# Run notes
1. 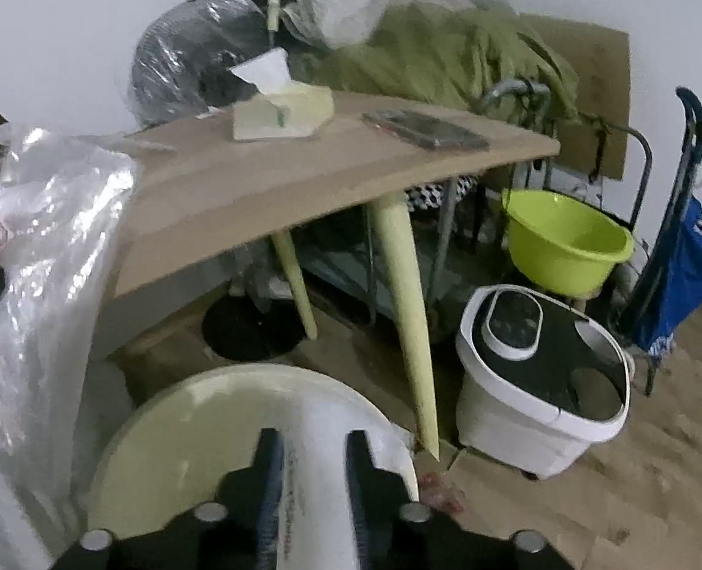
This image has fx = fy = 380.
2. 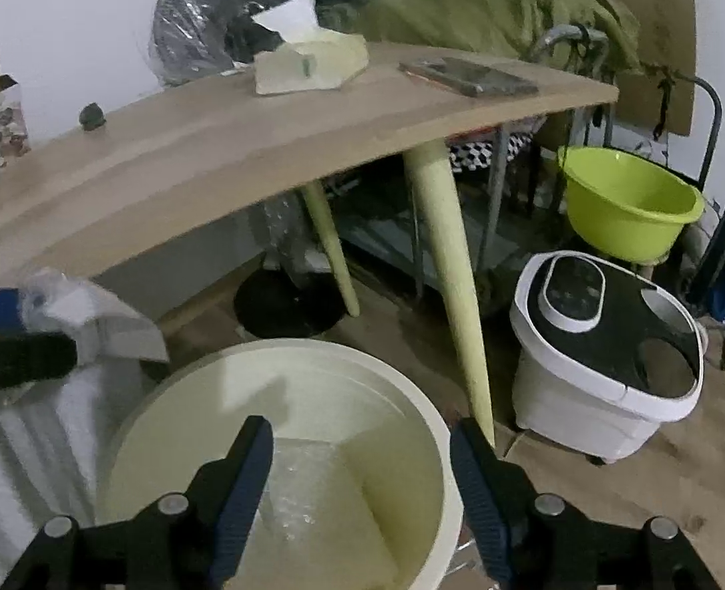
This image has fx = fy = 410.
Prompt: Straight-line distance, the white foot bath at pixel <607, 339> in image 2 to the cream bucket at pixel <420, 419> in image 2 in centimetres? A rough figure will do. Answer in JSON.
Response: {"estimate_cm": 51}

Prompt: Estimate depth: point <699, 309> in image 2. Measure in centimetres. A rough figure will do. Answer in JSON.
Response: {"estimate_cm": 85}

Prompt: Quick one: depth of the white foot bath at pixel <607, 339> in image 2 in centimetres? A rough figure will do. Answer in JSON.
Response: {"estimate_cm": 59}

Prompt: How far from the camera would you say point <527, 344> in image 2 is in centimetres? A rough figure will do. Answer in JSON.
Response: {"estimate_cm": 63}

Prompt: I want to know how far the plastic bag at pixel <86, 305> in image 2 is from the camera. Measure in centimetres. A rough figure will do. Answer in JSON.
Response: {"estimate_cm": 11}

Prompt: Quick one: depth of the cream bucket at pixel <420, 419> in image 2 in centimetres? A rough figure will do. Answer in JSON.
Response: {"estimate_cm": 25}

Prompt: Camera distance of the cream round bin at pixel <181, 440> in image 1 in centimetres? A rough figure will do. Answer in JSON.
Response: {"estimate_cm": 28}

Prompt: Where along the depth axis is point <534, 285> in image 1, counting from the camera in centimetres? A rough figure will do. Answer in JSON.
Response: {"estimate_cm": 95}

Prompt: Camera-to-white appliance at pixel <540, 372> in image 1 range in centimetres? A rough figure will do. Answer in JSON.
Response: {"estimate_cm": 62}

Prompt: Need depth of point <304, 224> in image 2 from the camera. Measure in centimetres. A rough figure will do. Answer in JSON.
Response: {"estimate_cm": 113}

